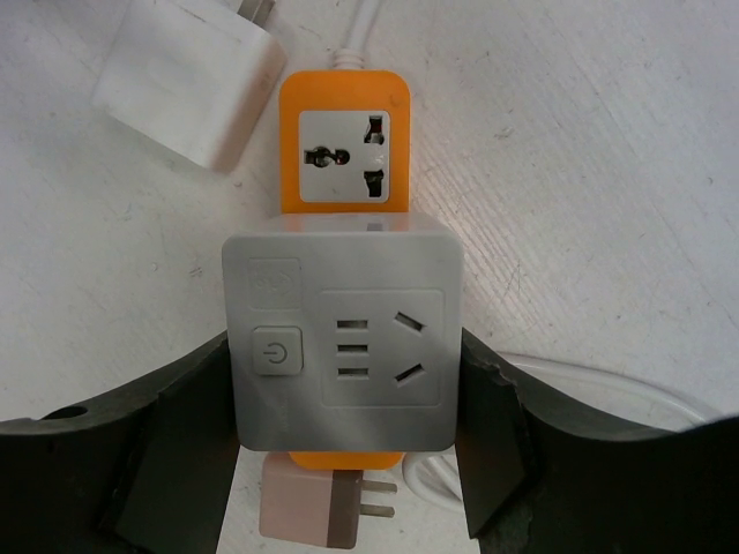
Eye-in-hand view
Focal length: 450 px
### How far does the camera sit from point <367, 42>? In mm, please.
I'd estimate 190 millimeters.

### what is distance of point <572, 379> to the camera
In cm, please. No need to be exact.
I'd estimate 21 centimeters.

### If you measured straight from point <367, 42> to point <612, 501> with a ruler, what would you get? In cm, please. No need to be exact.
About 19 centimeters apart.

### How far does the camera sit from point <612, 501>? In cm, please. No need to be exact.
That's 5 centimeters.

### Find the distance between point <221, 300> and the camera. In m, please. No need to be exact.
Around 0.21 meters.

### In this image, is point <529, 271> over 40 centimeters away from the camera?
no

